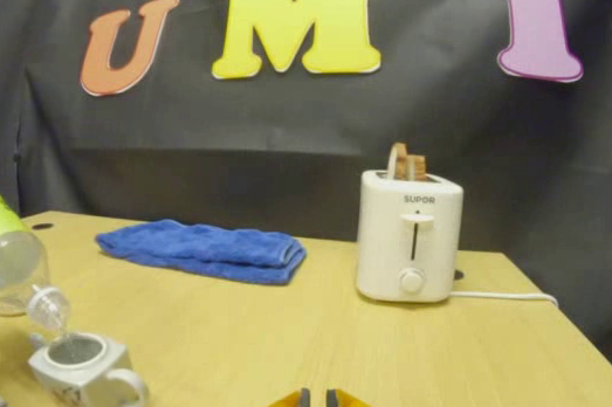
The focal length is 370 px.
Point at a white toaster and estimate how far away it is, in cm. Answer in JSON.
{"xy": [407, 208], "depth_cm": 42.4}
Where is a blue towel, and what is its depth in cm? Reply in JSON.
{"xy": [246, 255], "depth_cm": 55.0}
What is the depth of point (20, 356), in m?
0.253
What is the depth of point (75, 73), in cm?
76.9
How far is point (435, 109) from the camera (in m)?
0.590
